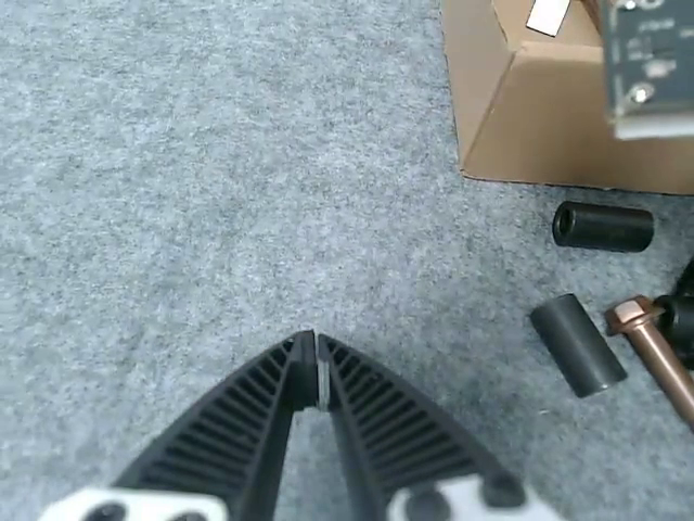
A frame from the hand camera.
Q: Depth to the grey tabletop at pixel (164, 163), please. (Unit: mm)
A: Approx. 209 mm.
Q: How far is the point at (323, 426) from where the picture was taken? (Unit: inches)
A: Approx. 6.5 in.
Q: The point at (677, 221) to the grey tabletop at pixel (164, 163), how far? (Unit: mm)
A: Approx. 227 mm.
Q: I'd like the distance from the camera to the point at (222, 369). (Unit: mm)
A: Approx. 171 mm.
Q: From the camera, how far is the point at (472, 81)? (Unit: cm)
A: Approx. 20.6 cm.
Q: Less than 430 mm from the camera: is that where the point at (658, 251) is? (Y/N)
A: Y.
